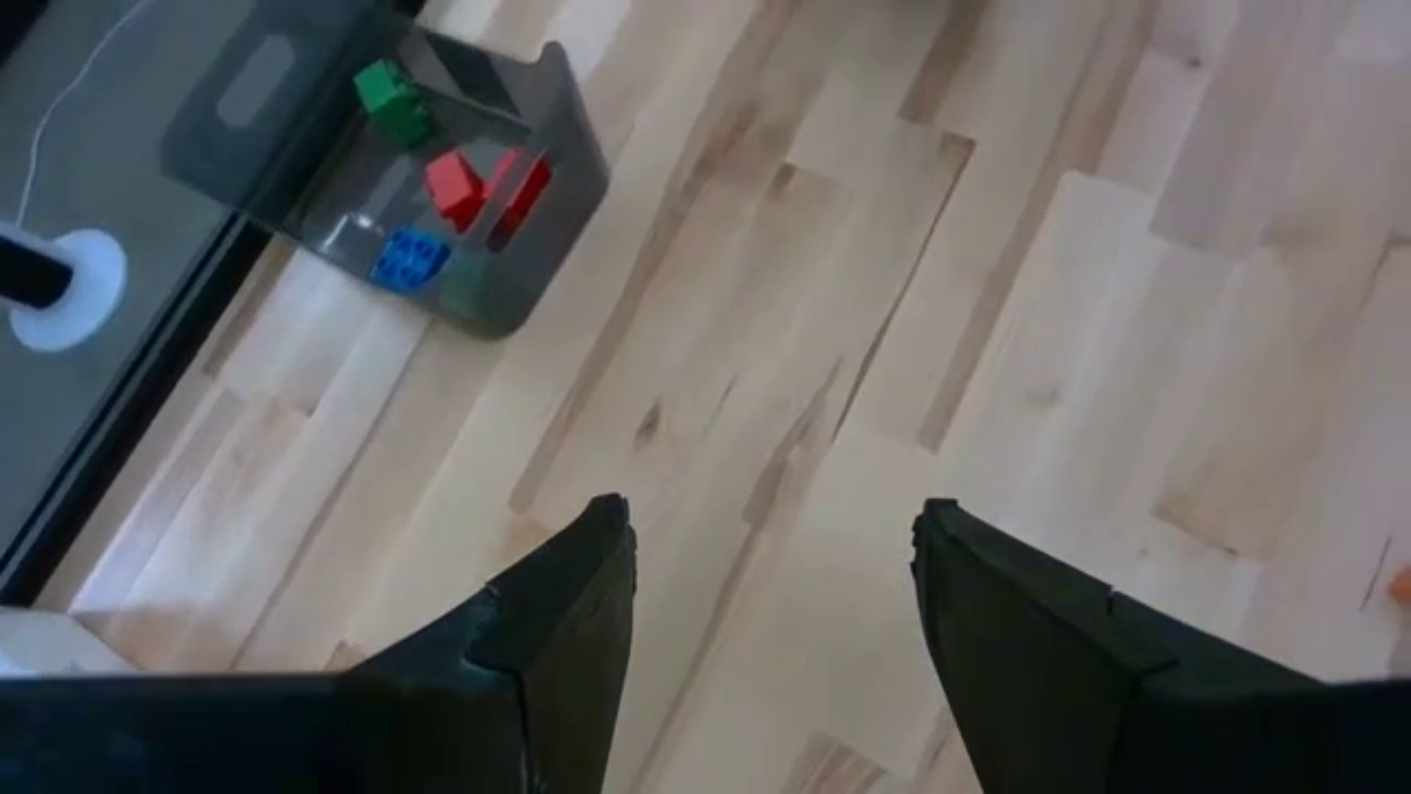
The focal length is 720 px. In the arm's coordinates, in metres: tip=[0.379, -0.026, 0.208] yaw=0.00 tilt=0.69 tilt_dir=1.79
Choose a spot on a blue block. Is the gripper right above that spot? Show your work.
Blue block: pixel (413, 256)
Going straight down, the gripper lands at: (822, 601)
Error right in the image ≈ -0.206 m
Error up in the image ≈ 0.177 m
Image right, in the arm's axes = (cos(yaw), sin(yaw)) = (cos(0.00), sin(0.00)) = (1.000, 0.000)
Image up, in the arm's axes = (-sin(yaw), cos(yaw)) = (0.000, 1.000)
Move = error right × image right + error up × image up = -0.206 × (1.000, 0.000) + 0.177 × (0.000, 1.000) = (-0.206, 0.177) m
Goal = tip + move = (0.379, -0.026) + (-0.206, 0.177) = (0.173, 0.151) m
Length of the move = √((-0.206)² + 0.177²) = 0.272 m
Lined up (within 0.02 m)? 0.272 ≥ 0.02, so no
